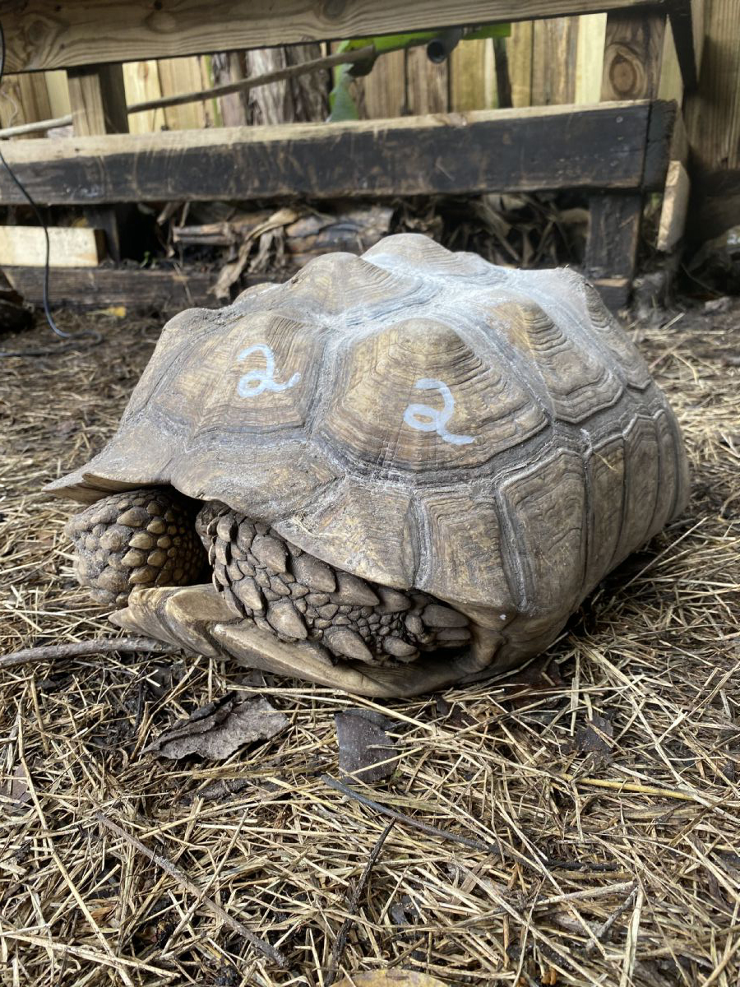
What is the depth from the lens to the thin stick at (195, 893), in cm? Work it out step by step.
Edges: (99, 812), (287, 966)
Actual size across the line of sight ≈ 12.7 cm
Size in pixels = sqrt((287 - 99)^2 + (966 - 812)^2) = 243 px
Focal length ≈ 780 px
Distance = focal length * actual size / size in pixels = 780 * 12.7 / 243 = 40.8 cm
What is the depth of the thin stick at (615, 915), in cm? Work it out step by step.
Edges: (638, 890), (586, 950)
Actual size across the line of sight ≈ 3.8 cm
Size in pixels = sqrt((638 - 586)^2 + (950 - 890)^2) = 79 px
Distance = focal length * actual size / size in pixels = 780 * 3.8 / 79 = 37.5 cm
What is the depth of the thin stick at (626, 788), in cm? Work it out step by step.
Edges: (555, 776), (714, 803)
Actual size across the line of sight ≈ 9.5 cm
Size in pixels = sqrt((714 - 555)^2 + (803 - 776)^2) = 161 px
Distance = focal length * actual size / size in pixels = 780 * 9.5 / 161 = 46.0 cm
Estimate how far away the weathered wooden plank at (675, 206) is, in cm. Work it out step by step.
Edges: (680, 161), (666, 253)
Actual size across the line of sight ≈ 14.6 cm
Size in pixels = sqrt((680 - 666)^2 + (253 - 161)^2) = 93 px
Distance = focal length * actual size / size in pixels = 780 * 14.6 / 93 = 122.5 cm
